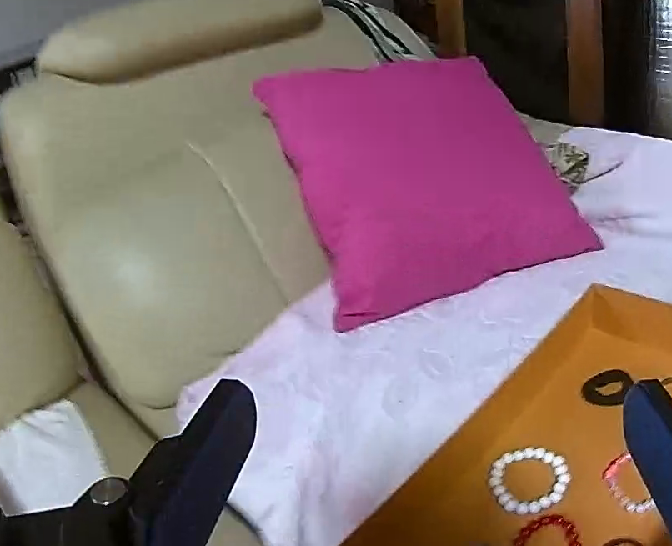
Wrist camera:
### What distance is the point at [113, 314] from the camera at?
It's 59.4 centimeters away.

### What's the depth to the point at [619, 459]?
Roughly 34.7 centimeters.

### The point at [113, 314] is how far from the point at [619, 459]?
They're about 56.6 centimeters apart.

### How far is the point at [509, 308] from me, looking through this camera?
Looks like 58.2 centimeters.

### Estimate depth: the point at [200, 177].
Around 65.6 centimeters.

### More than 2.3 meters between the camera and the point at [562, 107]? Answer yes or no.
No

